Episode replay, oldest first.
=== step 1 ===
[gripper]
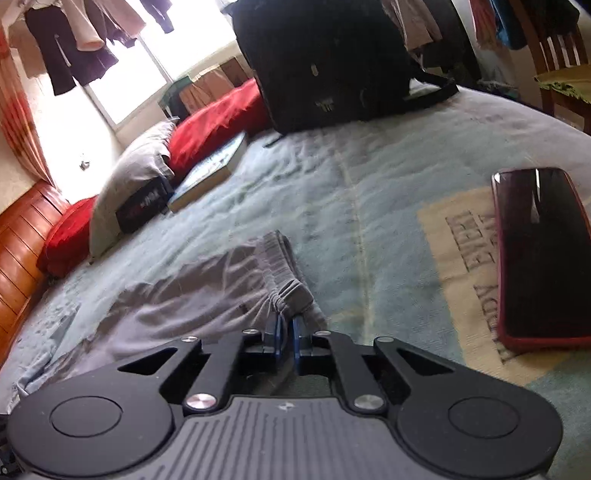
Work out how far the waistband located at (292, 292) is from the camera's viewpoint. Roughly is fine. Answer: Its depth is about 16cm.
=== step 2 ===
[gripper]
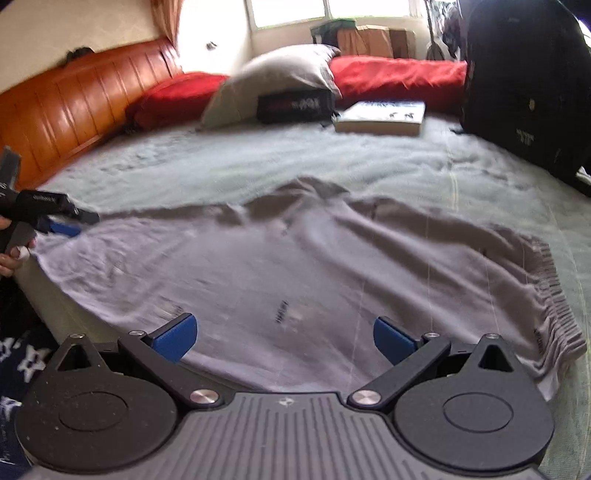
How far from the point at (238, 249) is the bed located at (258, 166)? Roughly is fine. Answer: Looks like 21cm.
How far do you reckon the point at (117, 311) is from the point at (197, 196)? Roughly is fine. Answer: Around 20cm, point to point.
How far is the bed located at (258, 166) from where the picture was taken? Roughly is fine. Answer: Somewhere near 41cm.
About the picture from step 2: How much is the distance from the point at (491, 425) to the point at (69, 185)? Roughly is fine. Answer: Roughly 93cm in a straight line.
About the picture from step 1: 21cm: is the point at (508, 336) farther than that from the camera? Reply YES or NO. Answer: NO
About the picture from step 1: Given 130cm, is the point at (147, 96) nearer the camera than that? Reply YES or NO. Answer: NO
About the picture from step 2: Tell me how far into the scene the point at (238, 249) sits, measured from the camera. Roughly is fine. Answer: 25cm.
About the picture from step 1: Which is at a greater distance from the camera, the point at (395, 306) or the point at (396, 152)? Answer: The point at (396, 152) is more distant.
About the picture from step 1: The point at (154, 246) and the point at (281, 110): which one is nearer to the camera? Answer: The point at (154, 246).
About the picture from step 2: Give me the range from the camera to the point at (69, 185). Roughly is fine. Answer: 61cm or so.
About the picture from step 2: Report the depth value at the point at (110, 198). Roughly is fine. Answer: The camera is 45cm from the point at (110, 198).
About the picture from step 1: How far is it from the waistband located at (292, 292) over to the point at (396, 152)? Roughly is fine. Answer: That's roughly 24cm.
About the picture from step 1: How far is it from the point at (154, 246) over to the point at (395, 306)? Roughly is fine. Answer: It comes to 47cm.
